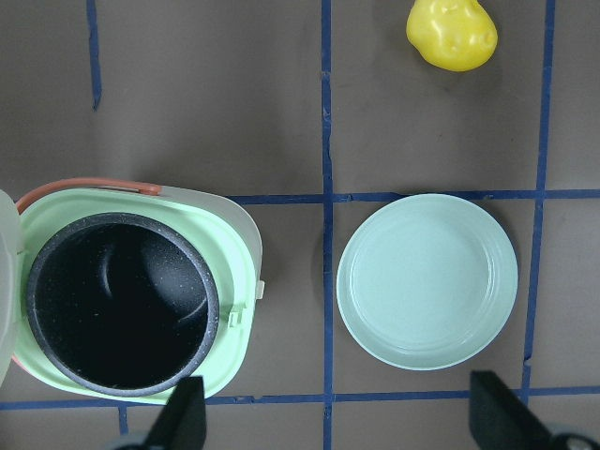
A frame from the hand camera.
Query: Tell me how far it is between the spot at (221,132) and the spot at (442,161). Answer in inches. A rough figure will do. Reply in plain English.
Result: The estimated distance from the spot at (442,161) to the spot at (221,132) is 10 inches.
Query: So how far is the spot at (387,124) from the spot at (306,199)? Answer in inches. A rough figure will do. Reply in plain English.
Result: A string stretched from the spot at (387,124) to the spot at (306,199) would measure 5 inches.
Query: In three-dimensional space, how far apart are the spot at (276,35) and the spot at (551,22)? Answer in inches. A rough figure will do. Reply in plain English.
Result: The Euclidean distance from the spot at (276,35) to the spot at (551,22) measures 12 inches.
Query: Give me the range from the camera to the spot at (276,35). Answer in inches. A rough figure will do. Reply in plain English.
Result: From the look of it, the spot at (276,35) is 18 inches from the camera.
